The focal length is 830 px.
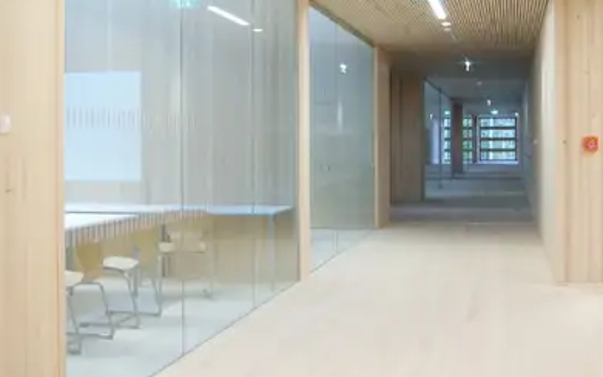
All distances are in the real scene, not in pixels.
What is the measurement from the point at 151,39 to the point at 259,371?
7.10ft

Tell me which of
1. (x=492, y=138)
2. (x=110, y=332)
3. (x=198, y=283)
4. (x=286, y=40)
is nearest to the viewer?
(x=110, y=332)

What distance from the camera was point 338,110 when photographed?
34.7 feet

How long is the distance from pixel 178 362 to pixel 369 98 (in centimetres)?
801

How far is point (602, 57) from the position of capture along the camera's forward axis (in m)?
7.93

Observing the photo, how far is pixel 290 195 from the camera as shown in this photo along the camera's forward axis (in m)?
8.32

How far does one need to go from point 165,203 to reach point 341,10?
5165 millimetres

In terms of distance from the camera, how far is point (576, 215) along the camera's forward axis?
8080 millimetres

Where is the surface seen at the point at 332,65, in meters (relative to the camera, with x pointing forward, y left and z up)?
(10.37, -0.39, 1.55)

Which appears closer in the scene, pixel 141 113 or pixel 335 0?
pixel 141 113

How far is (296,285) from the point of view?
8.35 m

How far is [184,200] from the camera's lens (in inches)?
223

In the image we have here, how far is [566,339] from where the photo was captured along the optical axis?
19.5ft

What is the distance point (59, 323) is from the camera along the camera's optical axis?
4026 millimetres

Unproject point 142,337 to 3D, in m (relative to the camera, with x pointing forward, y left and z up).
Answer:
(5.11, 0.95, -0.89)

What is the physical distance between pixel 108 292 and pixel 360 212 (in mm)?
7697

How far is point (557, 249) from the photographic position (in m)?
8.29

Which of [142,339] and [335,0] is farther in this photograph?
[335,0]

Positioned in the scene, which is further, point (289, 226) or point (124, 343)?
point (289, 226)

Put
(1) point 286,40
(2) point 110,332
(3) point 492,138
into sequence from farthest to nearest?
(3) point 492,138 → (1) point 286,40 → (2) point 110,332

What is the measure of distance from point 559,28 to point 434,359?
4016mm

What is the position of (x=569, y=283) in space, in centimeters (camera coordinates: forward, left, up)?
(812, -267, -94)

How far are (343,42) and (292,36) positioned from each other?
109 inches
